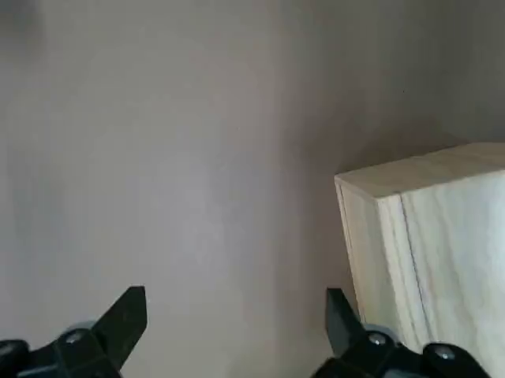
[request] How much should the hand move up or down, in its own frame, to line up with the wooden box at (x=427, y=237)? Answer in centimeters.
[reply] Down 2.7 centimeters.
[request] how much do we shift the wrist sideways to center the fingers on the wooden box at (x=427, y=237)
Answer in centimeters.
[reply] Right 20.9 centimeters.
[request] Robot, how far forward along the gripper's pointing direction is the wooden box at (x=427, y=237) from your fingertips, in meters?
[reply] Around 0.204 meters.
